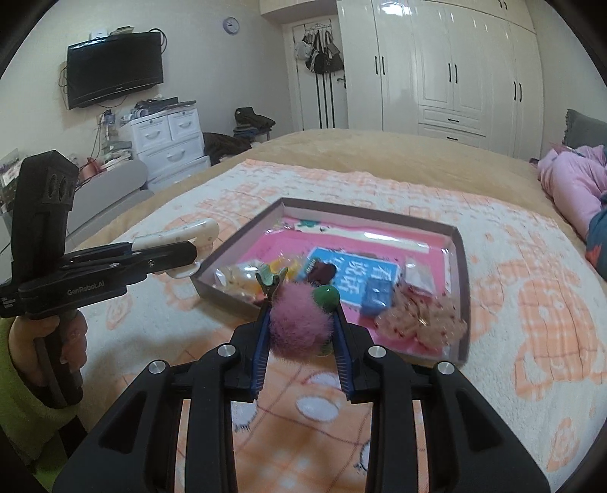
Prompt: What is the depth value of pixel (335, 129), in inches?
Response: 58 in

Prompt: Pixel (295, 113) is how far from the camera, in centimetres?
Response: 306 cm

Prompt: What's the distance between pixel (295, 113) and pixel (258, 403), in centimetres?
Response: 360 cm

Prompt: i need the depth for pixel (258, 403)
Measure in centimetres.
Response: 16 cm

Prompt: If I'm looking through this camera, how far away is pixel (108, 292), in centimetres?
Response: 10 cm

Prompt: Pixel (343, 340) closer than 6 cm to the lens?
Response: Nope

